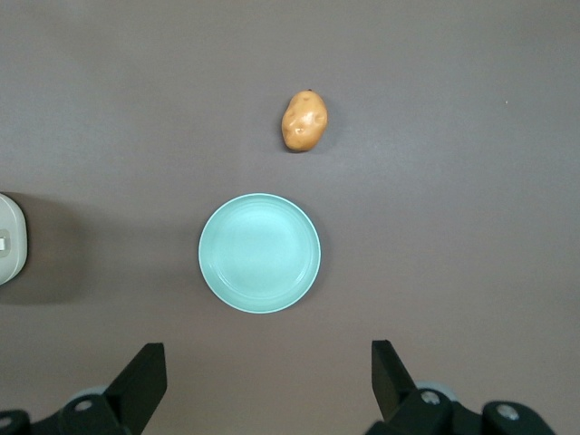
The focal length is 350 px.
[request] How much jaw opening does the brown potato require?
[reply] 6.4 cm
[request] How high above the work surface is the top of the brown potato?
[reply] 5.3 cm
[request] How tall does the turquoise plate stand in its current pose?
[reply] 1.9 cm
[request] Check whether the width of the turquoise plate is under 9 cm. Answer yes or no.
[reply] No
